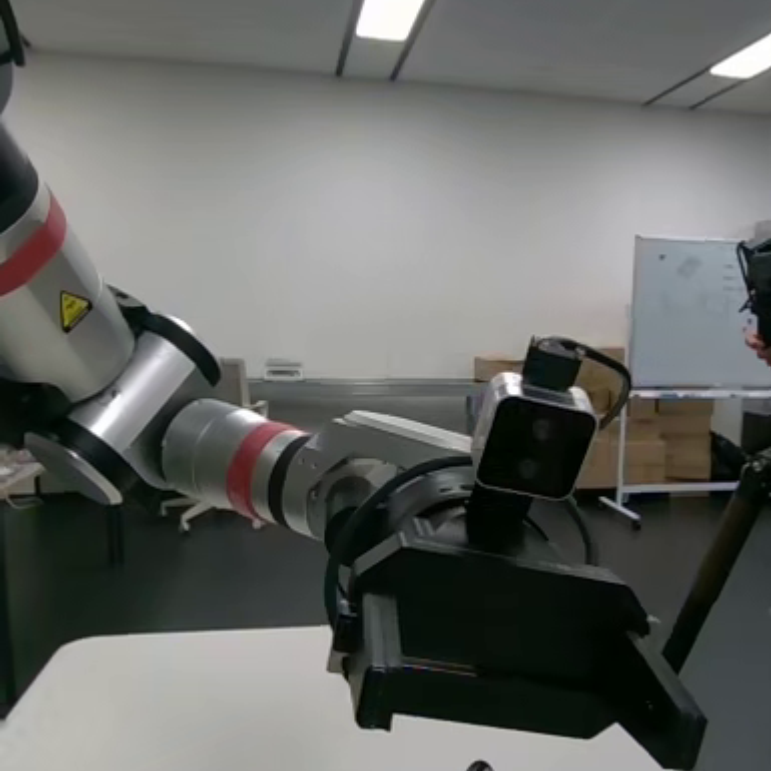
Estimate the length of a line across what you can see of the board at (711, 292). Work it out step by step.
Actual size ≈ 86.6 cm
Edge pixels: (710, 386), (712, 238)
Size in the image = √((712 - 710)² + (386 - 238)²) = 148 px
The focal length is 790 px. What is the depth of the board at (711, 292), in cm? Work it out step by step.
Depth = focal length × actual size / size in the image = 790 × 86.6 / 148 = 462.3 cm
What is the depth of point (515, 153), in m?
4.986
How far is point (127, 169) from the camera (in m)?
4.474
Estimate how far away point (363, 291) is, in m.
4.791
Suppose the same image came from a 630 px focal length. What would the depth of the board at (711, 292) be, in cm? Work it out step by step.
Depth = focal length × actual size / size in the image = 630 × 86.6 / 148 = 368.6 cm
